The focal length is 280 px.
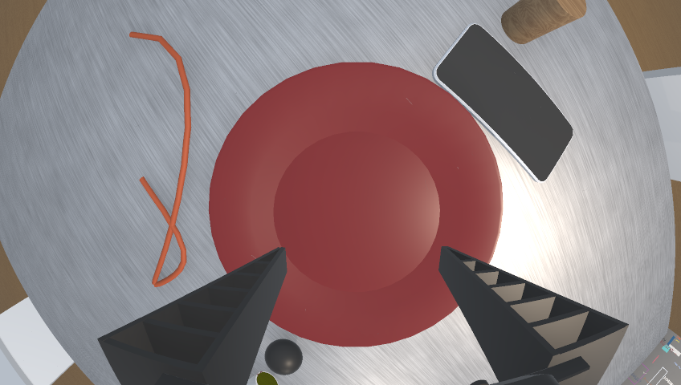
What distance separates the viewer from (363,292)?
9.98 inches

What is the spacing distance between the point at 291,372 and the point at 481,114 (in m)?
0.30

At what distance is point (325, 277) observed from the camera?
0.826 feet

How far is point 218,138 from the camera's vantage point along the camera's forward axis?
235 millimetres

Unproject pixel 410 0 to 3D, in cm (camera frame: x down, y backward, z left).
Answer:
(-17.1, -20.6, -6.2)

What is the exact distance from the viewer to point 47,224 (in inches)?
10.42

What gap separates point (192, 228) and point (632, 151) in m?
0.53

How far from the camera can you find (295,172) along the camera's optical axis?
234mm

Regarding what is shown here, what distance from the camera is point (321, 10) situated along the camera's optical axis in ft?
0.69

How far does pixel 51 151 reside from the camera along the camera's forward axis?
24.3 centimetres

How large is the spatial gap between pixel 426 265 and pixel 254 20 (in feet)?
0.90

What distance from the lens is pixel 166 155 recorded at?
23.9 cm

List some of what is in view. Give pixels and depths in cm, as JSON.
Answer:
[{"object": "phone", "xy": [505, 100], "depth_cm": 21.2}, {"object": "plate", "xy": [356, 199], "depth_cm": 23.7}, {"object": "cylinder", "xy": [540, 18], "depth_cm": 15.3}, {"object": "ball", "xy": [283, 357], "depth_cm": 23.8}]

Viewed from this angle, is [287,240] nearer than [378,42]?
No

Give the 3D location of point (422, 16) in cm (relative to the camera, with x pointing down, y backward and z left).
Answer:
(-15.5, -20.8, -7.2)

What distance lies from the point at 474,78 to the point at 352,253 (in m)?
0.19

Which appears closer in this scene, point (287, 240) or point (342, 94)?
point (342, 94)
